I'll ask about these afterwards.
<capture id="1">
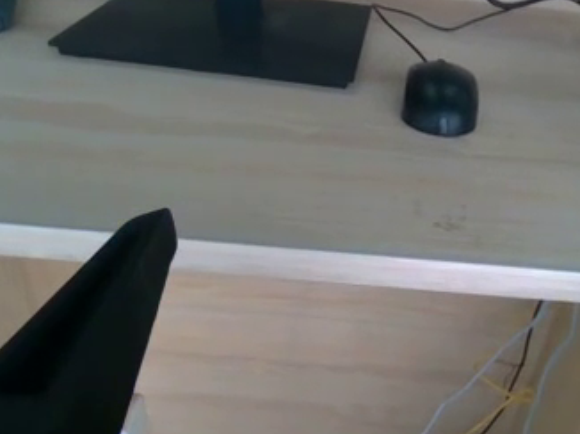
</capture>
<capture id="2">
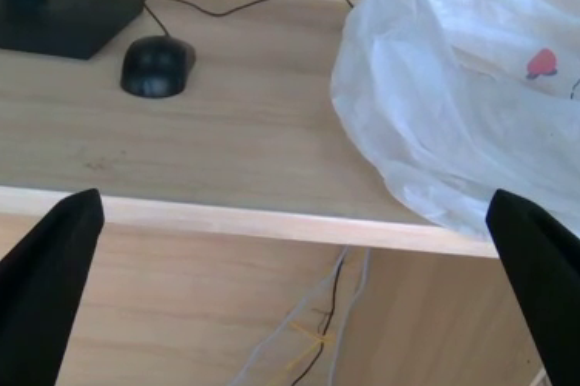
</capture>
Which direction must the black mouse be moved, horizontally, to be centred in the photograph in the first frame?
left
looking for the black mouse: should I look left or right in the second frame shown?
left
